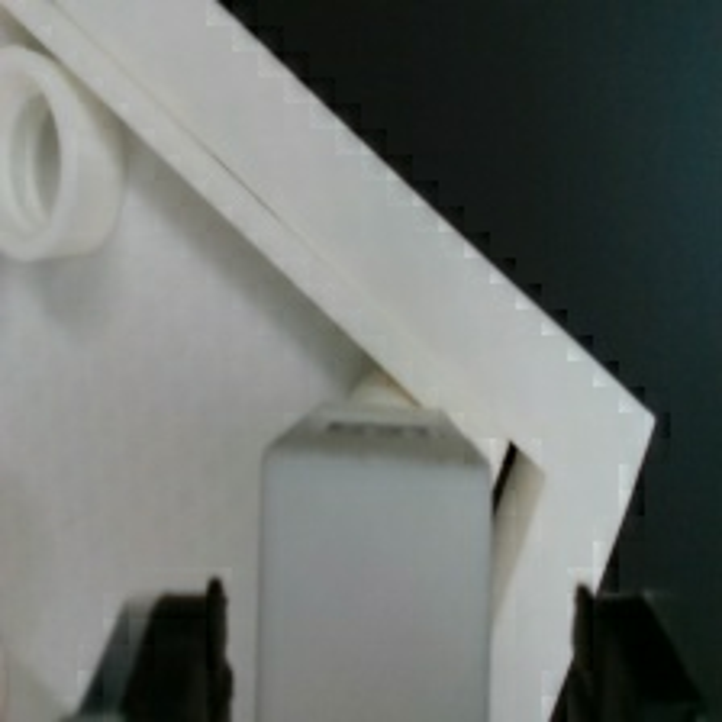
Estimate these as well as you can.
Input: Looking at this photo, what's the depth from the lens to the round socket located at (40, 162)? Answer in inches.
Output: Around 6.2 inches
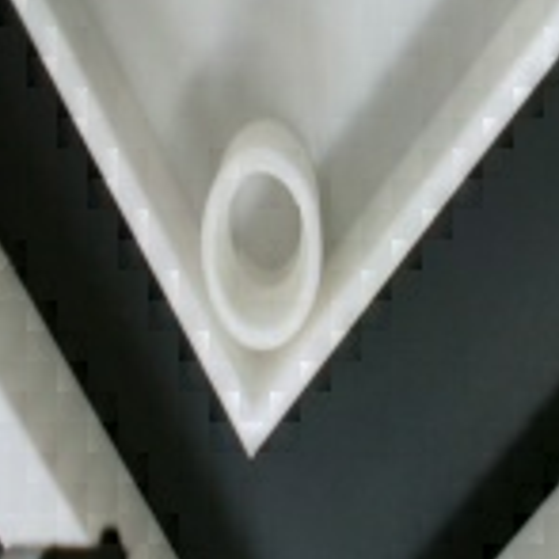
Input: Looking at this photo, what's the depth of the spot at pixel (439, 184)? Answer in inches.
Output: Around 6.2 inches
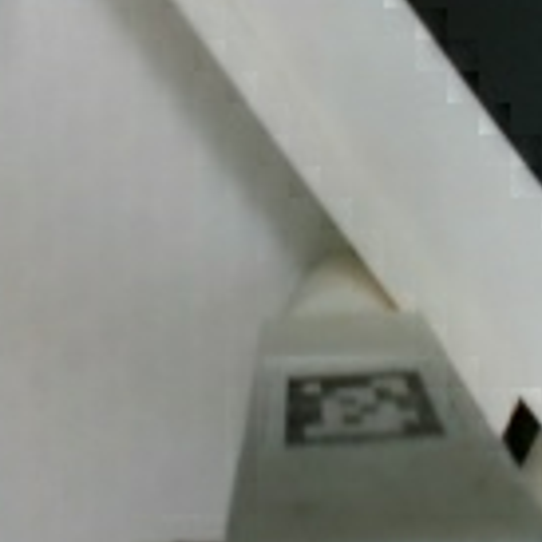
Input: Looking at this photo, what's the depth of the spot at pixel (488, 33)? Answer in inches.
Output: Around 5.3 inches
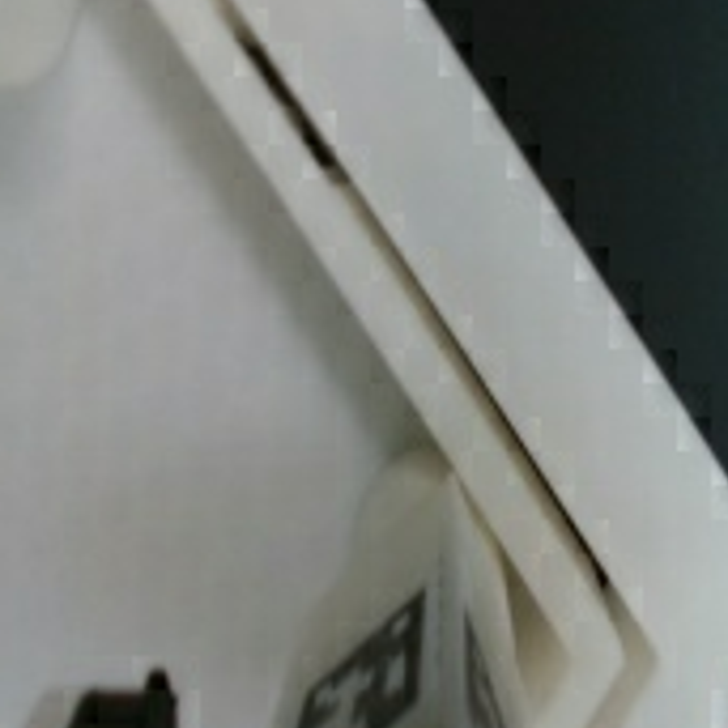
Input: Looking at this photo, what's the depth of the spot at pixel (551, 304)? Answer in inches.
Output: Around 4.3 inches
